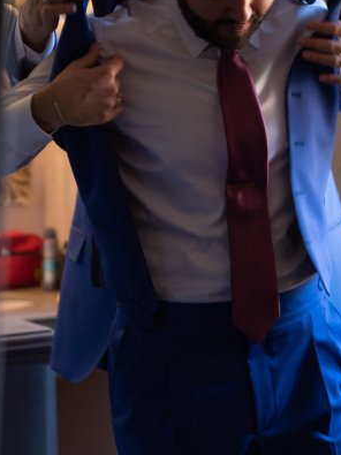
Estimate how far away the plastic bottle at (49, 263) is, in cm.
483.6
